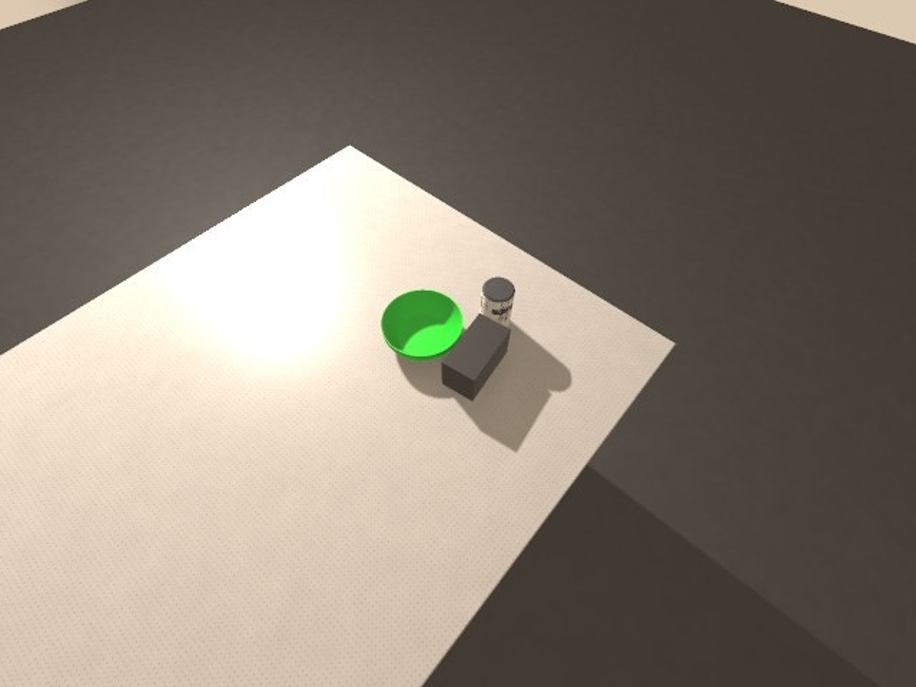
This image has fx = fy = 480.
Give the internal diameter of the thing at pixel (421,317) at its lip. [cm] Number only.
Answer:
16.7
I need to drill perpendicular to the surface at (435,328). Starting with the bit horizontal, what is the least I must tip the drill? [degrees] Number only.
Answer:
89
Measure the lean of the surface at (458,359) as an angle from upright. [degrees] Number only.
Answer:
90
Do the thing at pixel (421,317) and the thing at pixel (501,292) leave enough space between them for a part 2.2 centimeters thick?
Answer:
Yes
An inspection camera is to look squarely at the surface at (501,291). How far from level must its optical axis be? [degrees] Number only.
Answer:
89
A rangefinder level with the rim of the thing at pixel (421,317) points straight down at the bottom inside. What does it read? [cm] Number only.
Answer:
5.2
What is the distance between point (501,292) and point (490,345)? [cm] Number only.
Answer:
11.1
